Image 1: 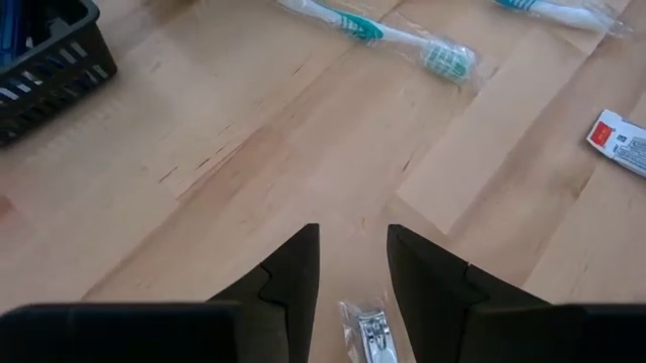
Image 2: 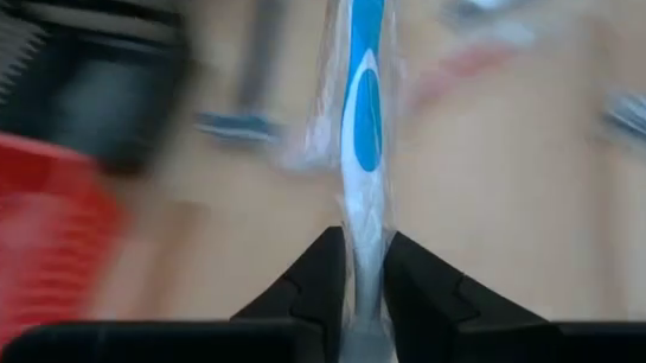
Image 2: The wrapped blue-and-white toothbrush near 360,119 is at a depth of 11.1cm.
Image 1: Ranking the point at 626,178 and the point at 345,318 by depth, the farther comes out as the point at 626,178.
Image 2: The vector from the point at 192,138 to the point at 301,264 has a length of 17.0cm.
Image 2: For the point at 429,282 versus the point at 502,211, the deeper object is the point at 502,211.
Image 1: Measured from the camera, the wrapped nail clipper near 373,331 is 17.3cm away.
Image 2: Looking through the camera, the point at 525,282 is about 17.8cm away.
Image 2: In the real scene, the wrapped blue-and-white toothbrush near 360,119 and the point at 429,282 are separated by 5.5cm, point to point.
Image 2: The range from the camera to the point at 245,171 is 21.6cm.
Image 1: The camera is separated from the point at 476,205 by 20.5cm.
